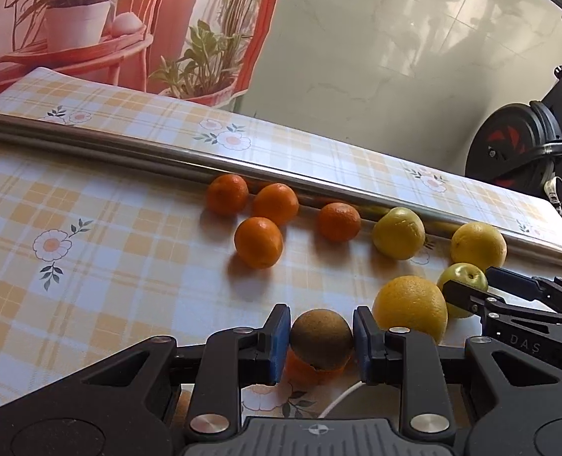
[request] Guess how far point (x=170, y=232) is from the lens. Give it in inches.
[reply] about 11.1 inches
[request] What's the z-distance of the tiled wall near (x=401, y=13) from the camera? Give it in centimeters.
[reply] about 115.4 centimeters
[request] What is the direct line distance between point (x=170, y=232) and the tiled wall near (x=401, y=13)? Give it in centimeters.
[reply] about 128.4 centimeters
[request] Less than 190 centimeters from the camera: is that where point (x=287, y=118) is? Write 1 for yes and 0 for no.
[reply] 1
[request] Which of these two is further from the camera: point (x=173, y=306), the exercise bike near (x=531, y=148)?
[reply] the exercise bike near (x=531, y=148)
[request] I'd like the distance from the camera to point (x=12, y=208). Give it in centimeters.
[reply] about 24.7 centimeters
